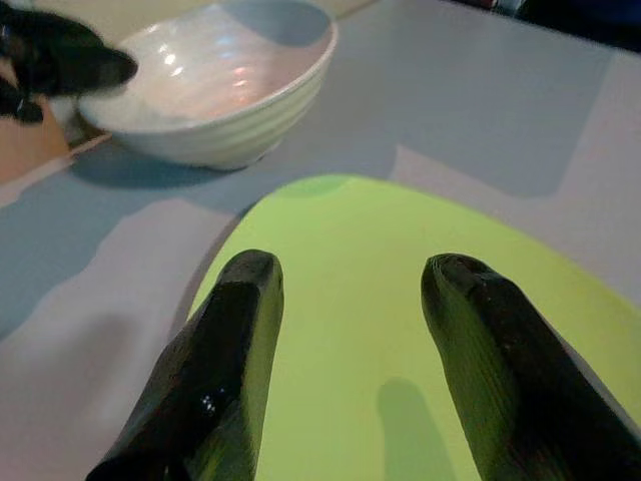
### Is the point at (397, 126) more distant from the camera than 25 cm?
Yes

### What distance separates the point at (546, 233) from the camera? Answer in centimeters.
23.8 cm

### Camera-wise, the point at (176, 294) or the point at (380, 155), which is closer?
The point at (176, 294)

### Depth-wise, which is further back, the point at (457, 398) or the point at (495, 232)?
The point at (495, 232)

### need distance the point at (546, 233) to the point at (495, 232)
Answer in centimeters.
3.9 cm

